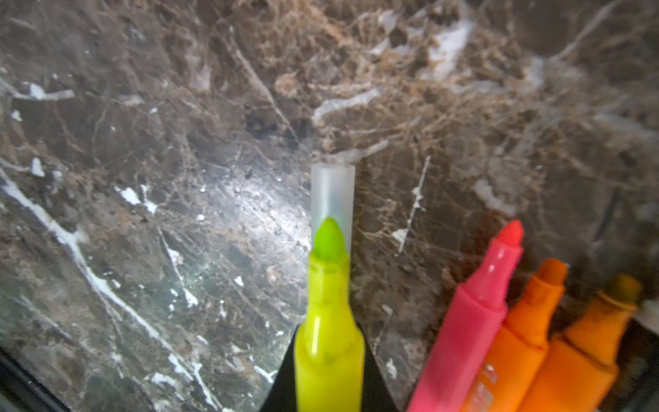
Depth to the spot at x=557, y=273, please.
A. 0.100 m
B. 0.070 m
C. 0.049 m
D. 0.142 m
B. 0.070 m
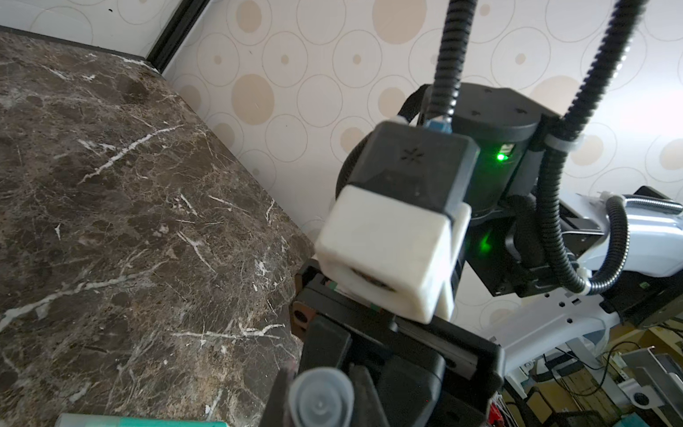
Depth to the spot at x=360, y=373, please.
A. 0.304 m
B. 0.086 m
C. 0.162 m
B. 0.086 m
